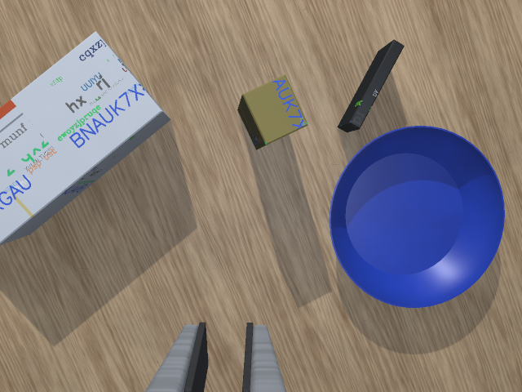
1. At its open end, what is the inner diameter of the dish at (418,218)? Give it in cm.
13.1 centimeters.
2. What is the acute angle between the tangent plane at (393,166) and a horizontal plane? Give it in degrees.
0°.
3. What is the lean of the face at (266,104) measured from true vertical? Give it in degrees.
90°.
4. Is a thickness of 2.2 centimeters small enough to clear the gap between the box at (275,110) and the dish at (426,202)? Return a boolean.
True
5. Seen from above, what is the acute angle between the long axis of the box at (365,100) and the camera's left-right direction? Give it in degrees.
62°.
